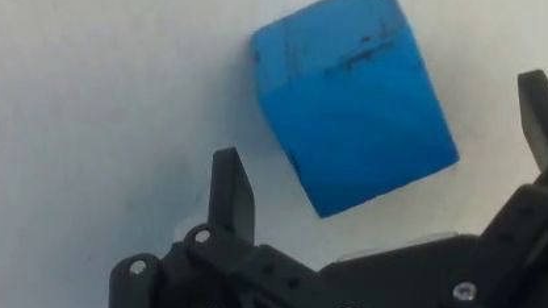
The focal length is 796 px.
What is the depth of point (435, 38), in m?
0.281
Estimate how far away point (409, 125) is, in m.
0.239
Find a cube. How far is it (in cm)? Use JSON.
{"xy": [356, 94], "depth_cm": 23.3}
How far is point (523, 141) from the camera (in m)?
0.307
